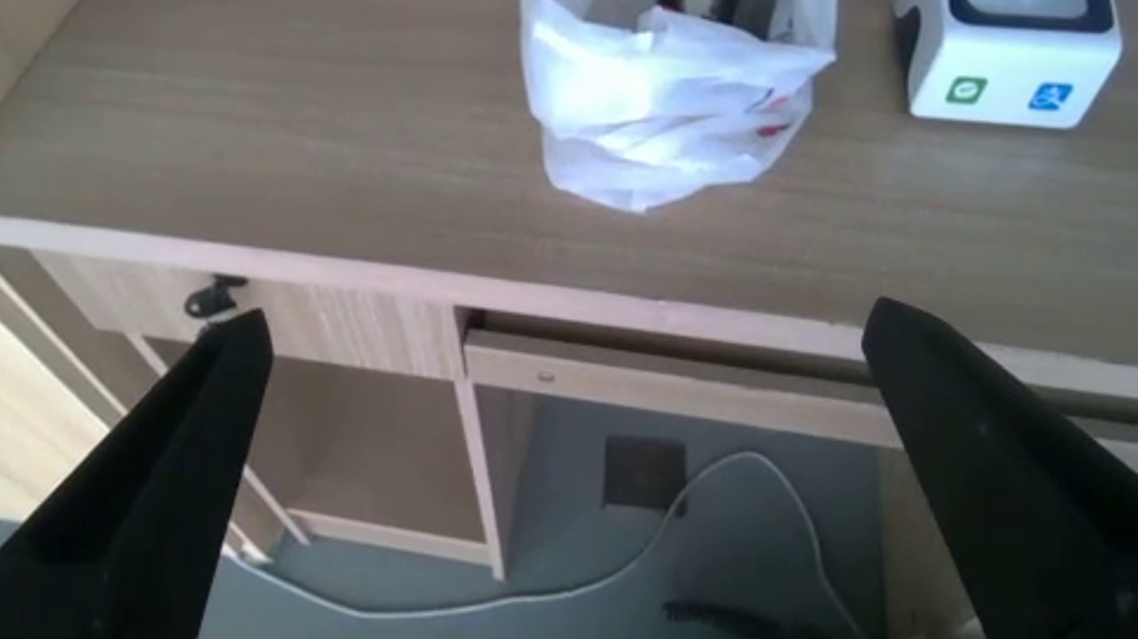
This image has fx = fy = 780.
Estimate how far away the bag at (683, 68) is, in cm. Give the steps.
Real span ≈ 14.5 cm
Endpoints: (524, 68), (824, 68)
Apparent span = 824 - 524 = 300 px
Distance from the camera = focal length * real span / apparent span = 780 * 14.5 / 300 = 37.7 cm
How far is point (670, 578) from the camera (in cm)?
93.3
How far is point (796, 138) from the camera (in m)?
0.425
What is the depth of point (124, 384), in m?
0.613
